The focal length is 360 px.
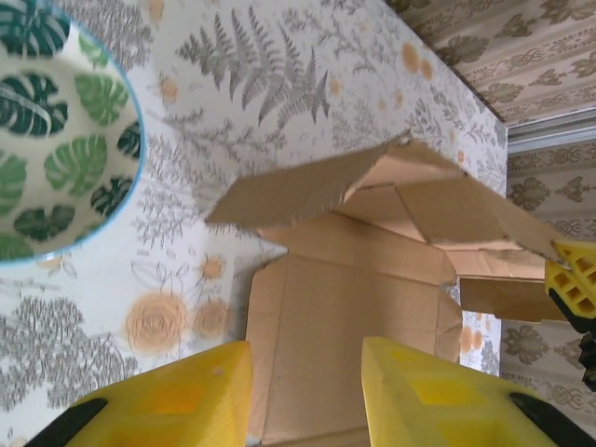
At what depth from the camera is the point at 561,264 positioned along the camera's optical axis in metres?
0.278

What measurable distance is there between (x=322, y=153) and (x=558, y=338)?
1.814ft

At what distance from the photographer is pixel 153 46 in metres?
0.252

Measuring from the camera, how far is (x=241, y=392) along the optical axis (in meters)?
0.078

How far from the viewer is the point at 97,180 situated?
19.6 cm

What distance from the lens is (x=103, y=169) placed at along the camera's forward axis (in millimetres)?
197

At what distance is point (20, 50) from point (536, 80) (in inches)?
26.13

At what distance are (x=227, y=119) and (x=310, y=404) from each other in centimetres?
25.9

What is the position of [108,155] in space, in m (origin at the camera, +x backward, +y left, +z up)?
(-0.197, 0.105, 0.037)

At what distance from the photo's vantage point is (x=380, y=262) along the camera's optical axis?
398 mm

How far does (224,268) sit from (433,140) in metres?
0.363

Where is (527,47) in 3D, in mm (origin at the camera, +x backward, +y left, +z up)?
(-507, -320, 249)

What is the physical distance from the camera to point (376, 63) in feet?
1.390

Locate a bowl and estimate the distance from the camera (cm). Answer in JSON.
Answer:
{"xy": [56, 140], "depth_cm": 20.2}

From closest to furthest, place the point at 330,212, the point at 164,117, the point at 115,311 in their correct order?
1. the point at 115,311
2. the point at 164,117
3. the point at 330,212

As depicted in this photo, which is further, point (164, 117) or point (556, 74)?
point (556, 74)

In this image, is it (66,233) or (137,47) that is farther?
(137,47)

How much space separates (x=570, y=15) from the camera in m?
0.446
